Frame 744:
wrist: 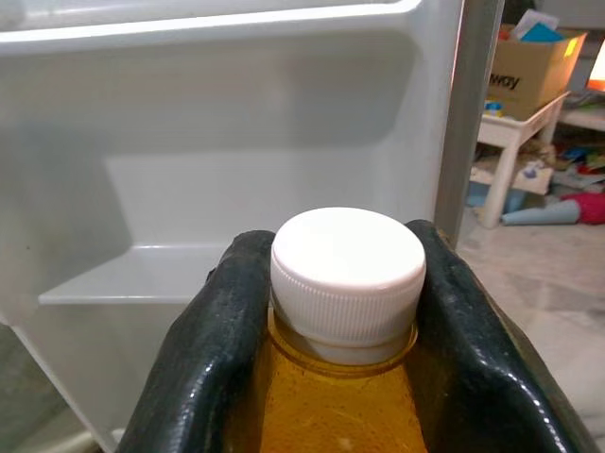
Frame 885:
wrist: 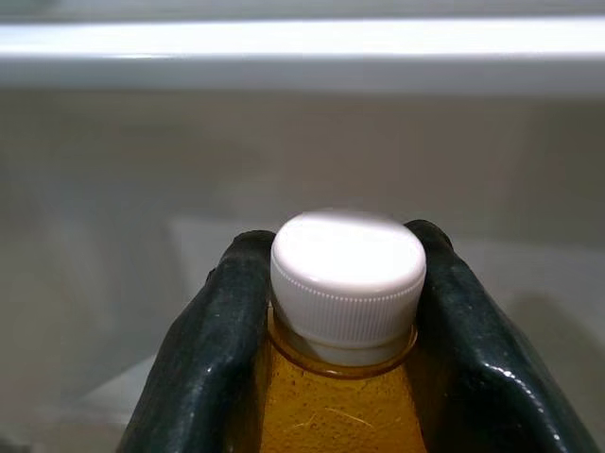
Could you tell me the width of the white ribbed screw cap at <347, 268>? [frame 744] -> Approximately 1.0 inches.
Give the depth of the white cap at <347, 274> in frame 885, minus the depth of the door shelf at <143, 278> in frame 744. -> -10.7 inches.
